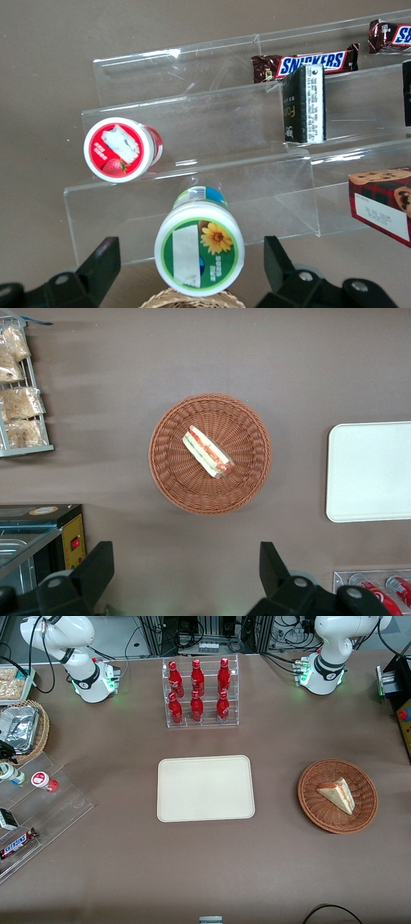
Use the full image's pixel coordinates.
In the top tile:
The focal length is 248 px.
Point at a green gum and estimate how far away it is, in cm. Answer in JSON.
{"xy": [199, 250], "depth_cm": 14.3}
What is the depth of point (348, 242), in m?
0.39
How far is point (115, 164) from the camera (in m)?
0.20
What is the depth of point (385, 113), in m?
0.34
